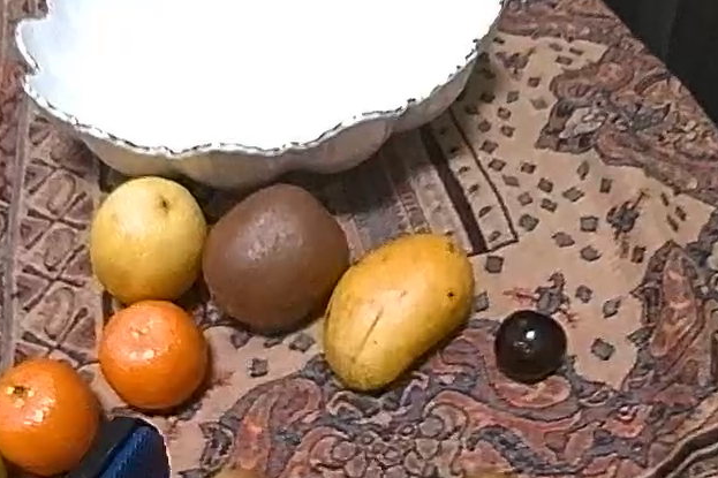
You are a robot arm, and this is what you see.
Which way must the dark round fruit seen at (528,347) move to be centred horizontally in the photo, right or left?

left

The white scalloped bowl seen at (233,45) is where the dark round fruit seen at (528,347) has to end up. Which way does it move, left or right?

left

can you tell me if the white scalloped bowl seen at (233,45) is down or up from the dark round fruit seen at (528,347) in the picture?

up

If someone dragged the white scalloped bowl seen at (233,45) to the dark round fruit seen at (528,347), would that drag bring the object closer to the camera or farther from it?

closer

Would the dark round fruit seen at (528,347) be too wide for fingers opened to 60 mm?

no

